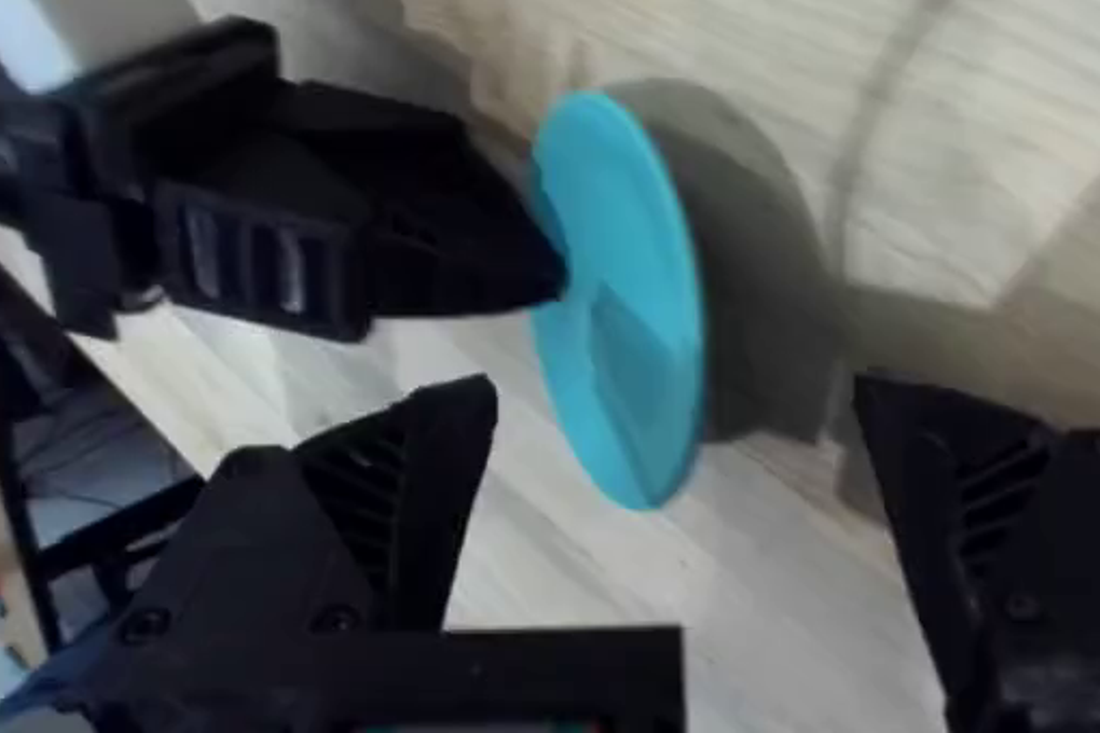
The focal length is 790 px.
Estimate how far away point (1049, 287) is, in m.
0.175
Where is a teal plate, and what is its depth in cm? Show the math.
Pixel: (620, 333)
Edges: (619, 104), (619, 501)
Size in pixels = 501 - 104 = 397 px
Actual size ≈ 11.1 cm
Distance = focal length * actual size / size in pixels = 790 * 11.1 / 397 = 22.1 cm
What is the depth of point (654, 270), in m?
0.193
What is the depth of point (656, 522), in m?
0.281
